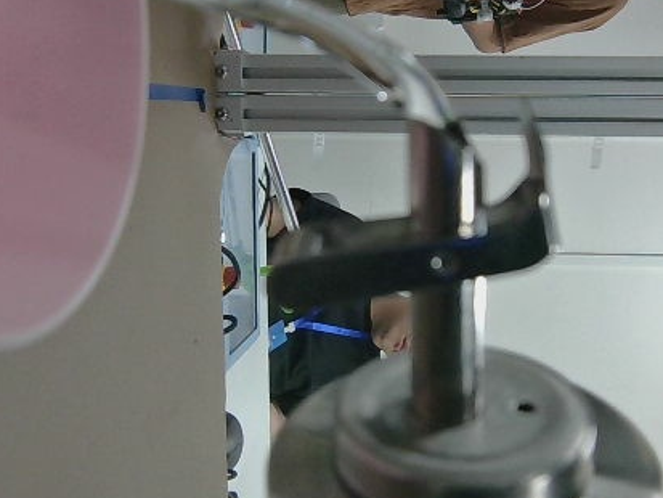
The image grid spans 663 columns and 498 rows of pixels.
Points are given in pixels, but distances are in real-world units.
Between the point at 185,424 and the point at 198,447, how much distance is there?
0.04 metres

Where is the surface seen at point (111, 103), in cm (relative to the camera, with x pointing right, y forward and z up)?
(-3.2, 11.1, 2.2)

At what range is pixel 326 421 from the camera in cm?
21.4

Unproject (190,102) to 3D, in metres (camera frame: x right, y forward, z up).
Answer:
(-0.101, 0.537, 0.106)

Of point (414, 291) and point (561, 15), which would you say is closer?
point (414, 291)

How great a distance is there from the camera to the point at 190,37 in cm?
53.3

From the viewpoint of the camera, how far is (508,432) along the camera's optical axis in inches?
7.00

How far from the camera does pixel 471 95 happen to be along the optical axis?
22.01 inches

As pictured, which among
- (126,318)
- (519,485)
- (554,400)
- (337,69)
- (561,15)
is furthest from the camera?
(561,15)

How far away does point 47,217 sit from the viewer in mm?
103

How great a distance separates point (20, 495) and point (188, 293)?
9.33 inches

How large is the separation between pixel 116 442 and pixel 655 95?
443mm

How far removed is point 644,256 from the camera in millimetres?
2499

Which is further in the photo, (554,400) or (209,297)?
(209,297)

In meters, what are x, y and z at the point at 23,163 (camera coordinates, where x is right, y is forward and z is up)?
(-0.043, 0.107, 0.012)

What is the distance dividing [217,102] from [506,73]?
8.86 inches

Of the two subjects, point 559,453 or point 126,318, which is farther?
point 126,318

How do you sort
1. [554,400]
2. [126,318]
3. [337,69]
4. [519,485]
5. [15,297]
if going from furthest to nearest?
[337,69]
[126,318]
[554,400]
[519,485]
[15,297]

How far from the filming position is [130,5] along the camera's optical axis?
111 mm

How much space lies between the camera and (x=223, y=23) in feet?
1.98

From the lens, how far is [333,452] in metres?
0.20

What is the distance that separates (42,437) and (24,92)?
0.891 ft
